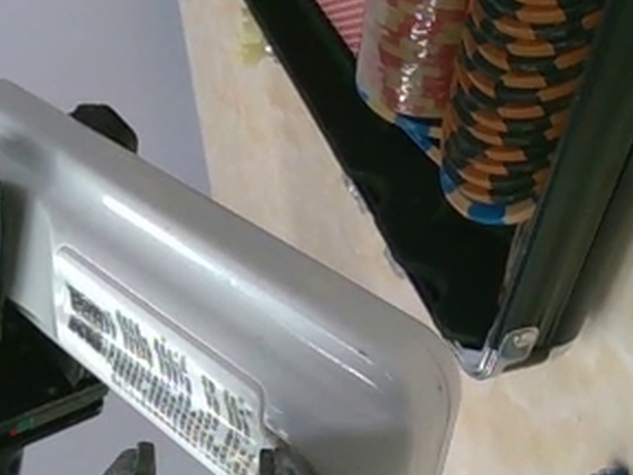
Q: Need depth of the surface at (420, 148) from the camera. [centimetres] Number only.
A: 31.5
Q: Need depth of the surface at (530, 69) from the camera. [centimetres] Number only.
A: 21.8
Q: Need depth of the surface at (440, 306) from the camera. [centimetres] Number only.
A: 28.0
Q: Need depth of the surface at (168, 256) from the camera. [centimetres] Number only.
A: 15.9
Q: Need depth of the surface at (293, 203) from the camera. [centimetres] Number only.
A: 52.5
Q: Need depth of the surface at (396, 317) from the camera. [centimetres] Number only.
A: 14.4
